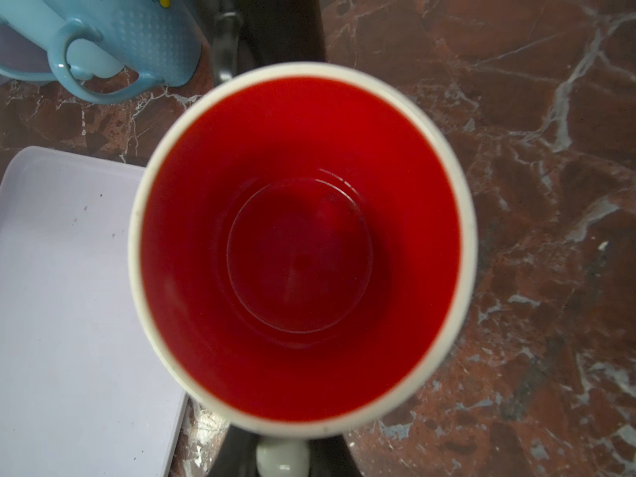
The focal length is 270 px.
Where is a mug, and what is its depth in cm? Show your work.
Location: (145, 32)
Opposite edges: (48, 52), (200, 52)
Apparent span = 200 - 48 = 152 px
True span ≈ 11.1 cm
Distance = focal length * true span / apparent span = 270 * 11.1 / 152 = 19.7 cm
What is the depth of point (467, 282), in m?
0.06
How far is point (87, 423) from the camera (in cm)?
22.1
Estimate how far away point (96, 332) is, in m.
0.23
